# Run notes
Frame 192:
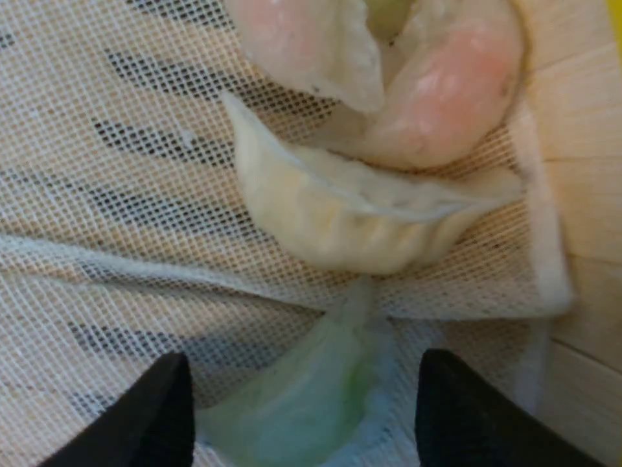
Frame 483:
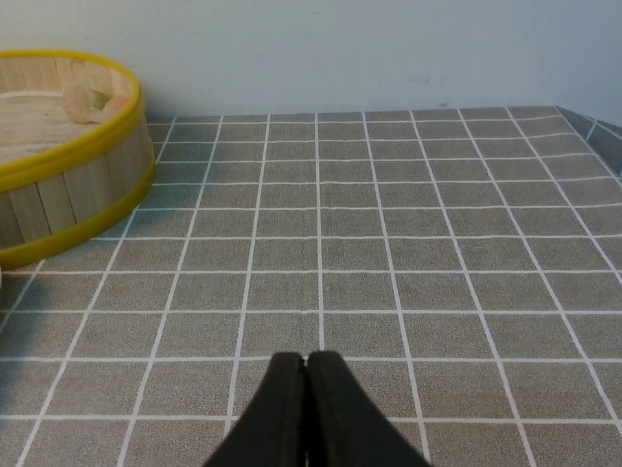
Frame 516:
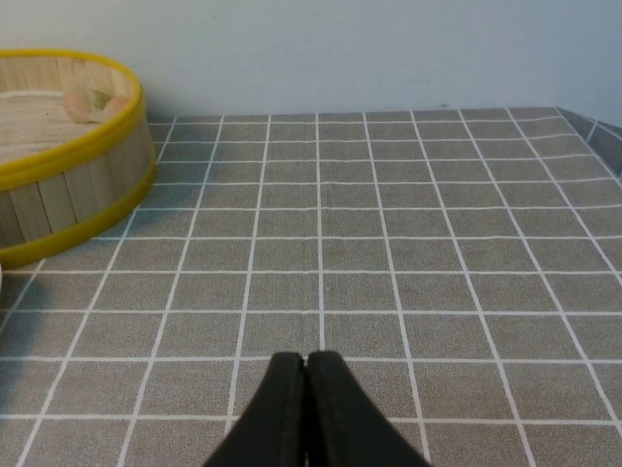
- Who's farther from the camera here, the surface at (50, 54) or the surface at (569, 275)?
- the surface at (50, 54)
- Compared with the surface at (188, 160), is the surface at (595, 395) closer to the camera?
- yes
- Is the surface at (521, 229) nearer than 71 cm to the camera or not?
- yes
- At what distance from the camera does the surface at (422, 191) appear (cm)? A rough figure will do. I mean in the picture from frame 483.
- 44 cm
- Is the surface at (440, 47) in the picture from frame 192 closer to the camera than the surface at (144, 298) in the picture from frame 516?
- yes
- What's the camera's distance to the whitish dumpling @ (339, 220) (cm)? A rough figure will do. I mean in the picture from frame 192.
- 11 cm
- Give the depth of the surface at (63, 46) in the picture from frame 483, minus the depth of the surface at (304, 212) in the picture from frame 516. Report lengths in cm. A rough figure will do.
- 10 cm
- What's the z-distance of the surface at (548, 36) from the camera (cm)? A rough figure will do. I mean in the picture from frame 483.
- 53 cm
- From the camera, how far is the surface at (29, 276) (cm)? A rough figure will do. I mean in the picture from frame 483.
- 36 cm
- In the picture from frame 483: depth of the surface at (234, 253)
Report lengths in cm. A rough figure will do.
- 38 cm
